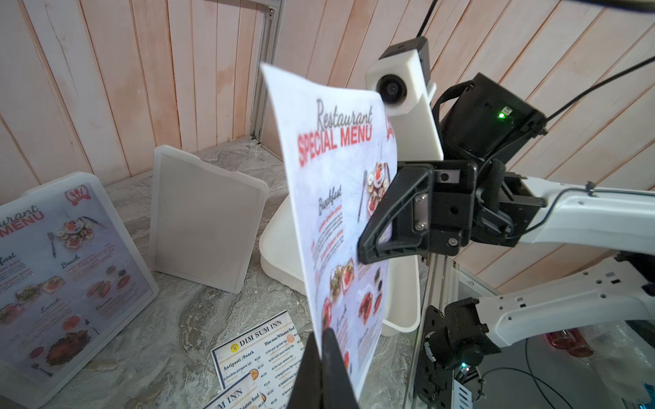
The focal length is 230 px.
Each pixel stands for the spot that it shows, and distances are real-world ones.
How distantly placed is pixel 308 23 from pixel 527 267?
0.855 metres

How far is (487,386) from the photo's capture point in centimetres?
47.6

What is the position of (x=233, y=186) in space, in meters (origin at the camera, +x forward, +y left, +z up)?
(0.342, 0.132, 0.031)

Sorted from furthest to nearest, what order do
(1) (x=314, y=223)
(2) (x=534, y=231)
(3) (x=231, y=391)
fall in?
(3) (x=231, y=391), (2) (x=534, y=231), (1) (x=314, y=223)

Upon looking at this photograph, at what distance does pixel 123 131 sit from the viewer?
48.2cm

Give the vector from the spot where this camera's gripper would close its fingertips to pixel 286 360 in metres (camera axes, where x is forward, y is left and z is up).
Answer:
(0.294, 0.060, -0.190)

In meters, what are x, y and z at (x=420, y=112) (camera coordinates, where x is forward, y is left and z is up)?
(0.156, -0.067, 0.061)

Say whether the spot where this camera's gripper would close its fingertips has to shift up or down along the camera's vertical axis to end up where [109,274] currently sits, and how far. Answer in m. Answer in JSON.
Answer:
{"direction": "down", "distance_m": 0.031}

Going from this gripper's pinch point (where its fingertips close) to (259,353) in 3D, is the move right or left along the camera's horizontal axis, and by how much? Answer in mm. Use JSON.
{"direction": "left", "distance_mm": 103}

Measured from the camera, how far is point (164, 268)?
0.406m

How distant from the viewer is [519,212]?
22.6 centimetres

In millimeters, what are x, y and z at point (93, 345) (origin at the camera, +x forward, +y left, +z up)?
(307, 306, -172)

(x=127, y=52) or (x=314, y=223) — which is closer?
(x=314, y=223)

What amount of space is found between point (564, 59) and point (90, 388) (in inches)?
36.40

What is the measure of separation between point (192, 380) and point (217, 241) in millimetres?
190

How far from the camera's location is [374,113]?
12.8 cm

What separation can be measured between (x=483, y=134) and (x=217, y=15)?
608 mm

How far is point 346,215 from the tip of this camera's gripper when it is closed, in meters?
0.052

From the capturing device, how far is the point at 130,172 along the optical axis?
53.6cm

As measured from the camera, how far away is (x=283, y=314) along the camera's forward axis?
17.16 inches

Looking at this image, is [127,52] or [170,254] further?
[127,52]

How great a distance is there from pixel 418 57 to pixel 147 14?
536mm

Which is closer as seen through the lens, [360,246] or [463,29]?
[360,246]

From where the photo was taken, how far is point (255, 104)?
0.762 meters

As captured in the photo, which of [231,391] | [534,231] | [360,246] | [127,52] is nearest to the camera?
[360,246]

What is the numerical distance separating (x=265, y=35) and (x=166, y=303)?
672 millimetres

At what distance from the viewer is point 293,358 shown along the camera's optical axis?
1.300 feet
